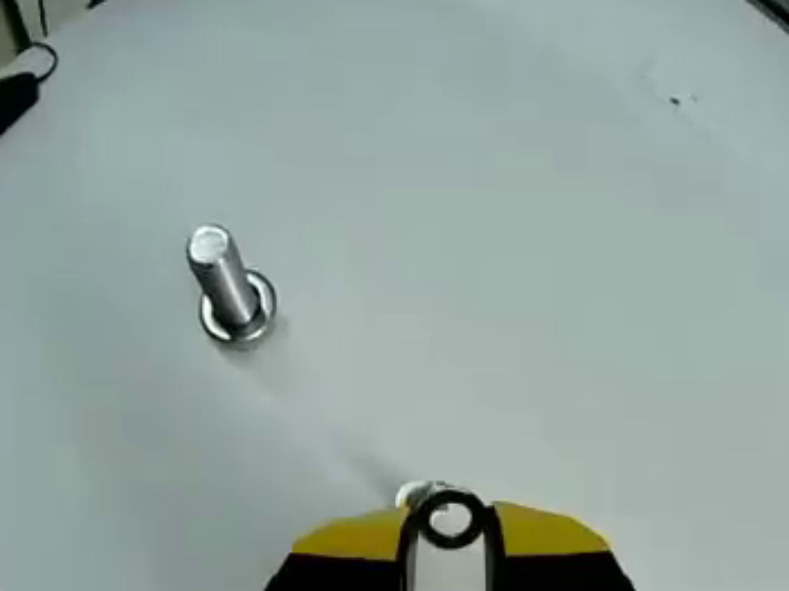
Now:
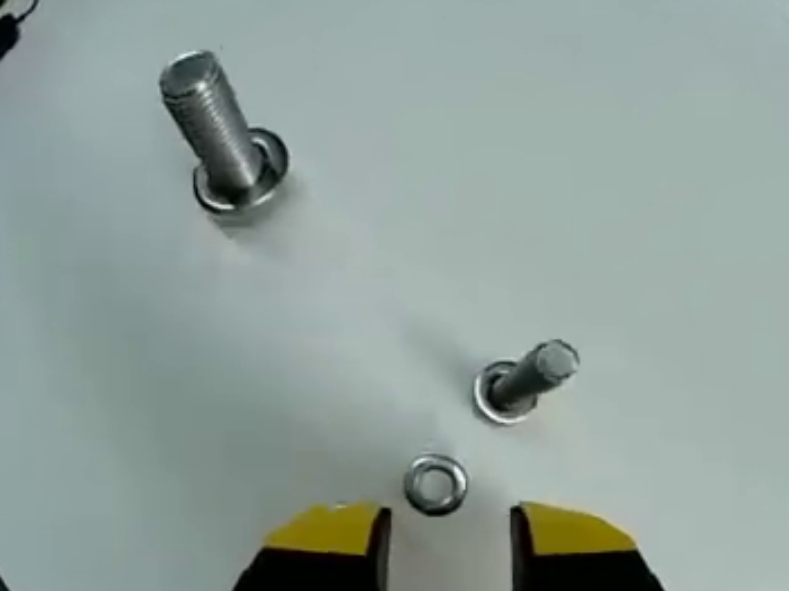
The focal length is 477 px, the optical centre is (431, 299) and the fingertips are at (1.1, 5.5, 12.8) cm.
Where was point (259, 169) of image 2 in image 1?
[254, 310]
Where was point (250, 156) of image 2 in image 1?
[248, 301]
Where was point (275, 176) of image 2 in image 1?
[266, 316]
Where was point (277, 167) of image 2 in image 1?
[268, 309]
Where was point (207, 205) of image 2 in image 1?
[209, 331]
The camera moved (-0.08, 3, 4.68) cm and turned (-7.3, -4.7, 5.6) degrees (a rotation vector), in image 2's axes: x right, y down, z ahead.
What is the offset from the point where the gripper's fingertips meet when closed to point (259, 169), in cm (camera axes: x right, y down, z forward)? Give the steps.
In image 1: (254, 310)
Lens distortion: too large to triangulate
Estimated depth: about 15.0 cm
Right of the camera: about -5.8 cm
Down from the camera: about -4.4 cm
From the fingertips = (right, down, depth) - fingertips = (-5.8, -4.4, 15.0) - (1.1, 5.5, 12.8) = (-6.9, -9.9, 2.2) cm
Would closing now pinch that exact spot? no
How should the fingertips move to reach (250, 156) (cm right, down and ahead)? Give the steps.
In image 1: (248, 301)
Lens distortion: too large to triangulate
Estimated depth: about 14.2 cm
Right of the camera: about -5.9 cm
Down from the camera: about -4.7 cm
From the fingertips = (right, down, depth) - fingertips = (-5.9, -4.7, 14.2) - (1.1, 5.5, 12.8) = (-7.0, -10.2, 1.4) cm
Would closing now pinch that exact spot? no
